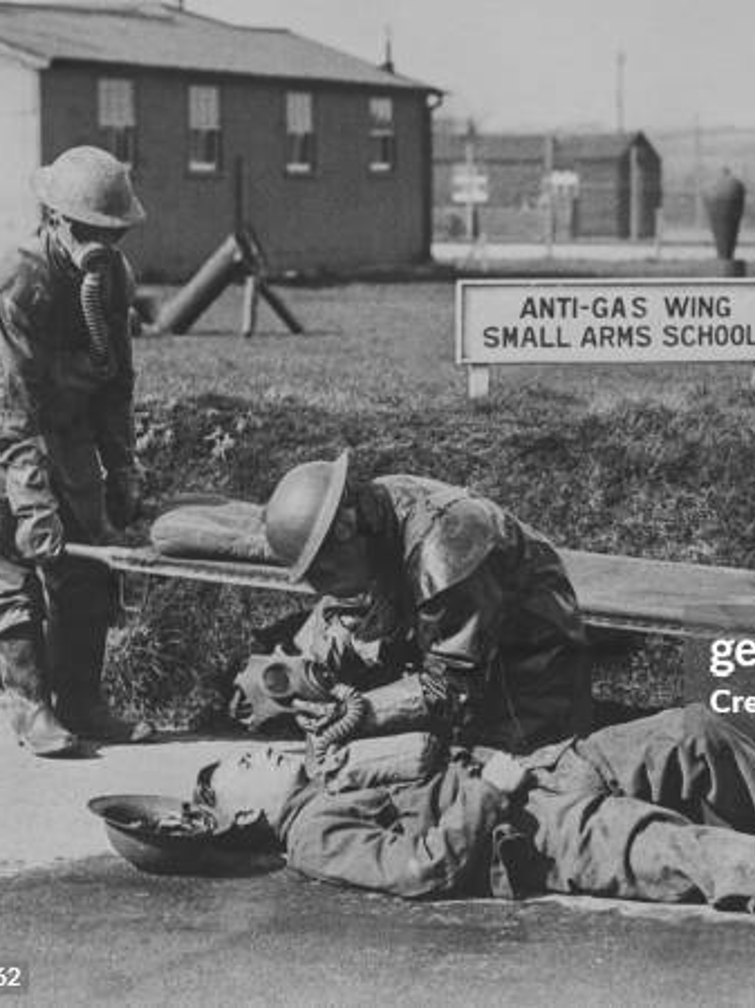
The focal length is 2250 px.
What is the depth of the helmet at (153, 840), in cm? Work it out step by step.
Edges: (89, 801), (214, 869)
True span ~ 40.2 cm
Span in the image = sqrt((214 - 89)**2 + (869 - 801)**2) = 142 px
Depth = focal length * true span / span in the image = 2250 * 40.2 / 142 = 637.0 cm
